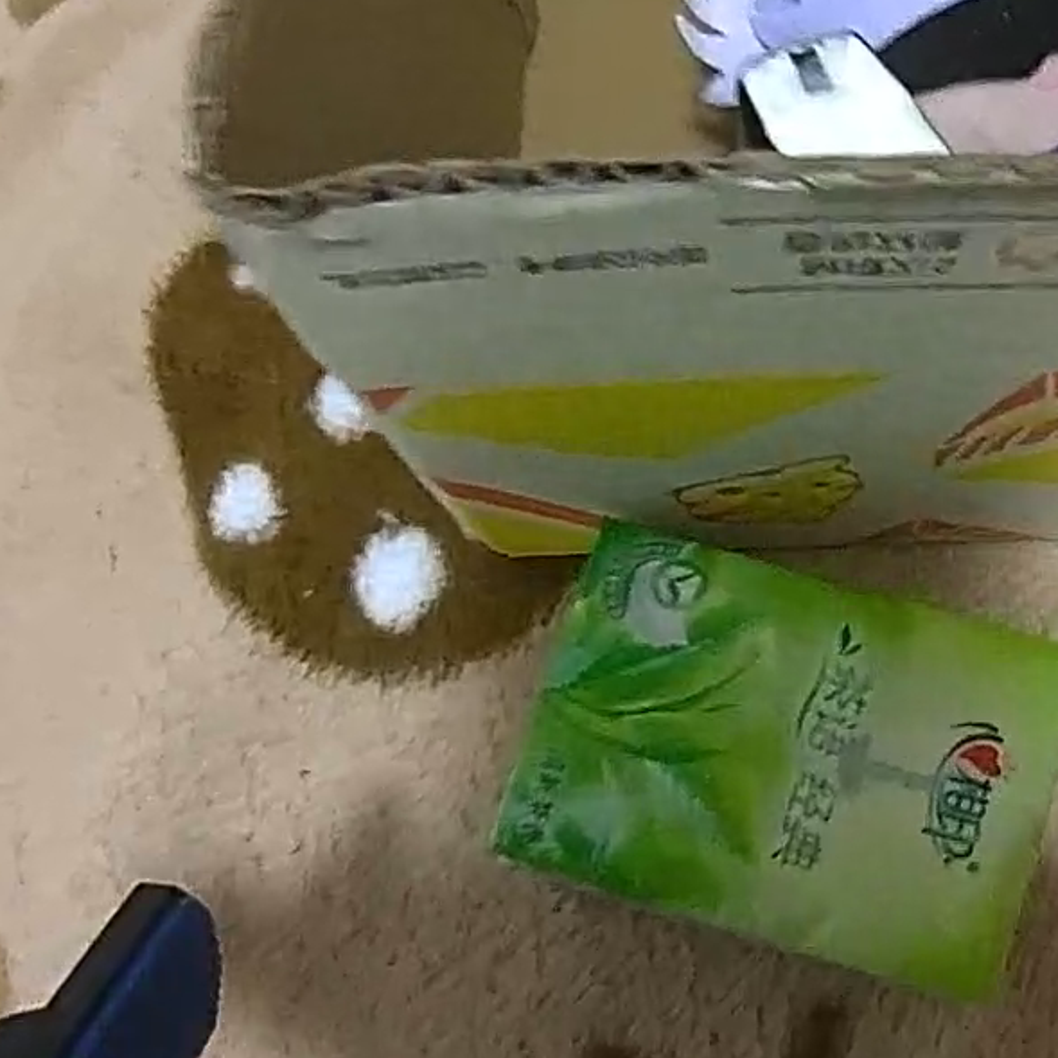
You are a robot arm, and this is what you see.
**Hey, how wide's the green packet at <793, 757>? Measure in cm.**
Approximately 5.2cm.

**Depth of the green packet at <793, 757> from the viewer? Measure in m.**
The camera is 0.150m from the green packet at <793, 757>.

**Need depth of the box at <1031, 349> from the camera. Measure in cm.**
Its depth is about 11.6cm.

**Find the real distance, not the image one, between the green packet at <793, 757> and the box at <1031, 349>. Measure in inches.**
That's roughly 2.5in.

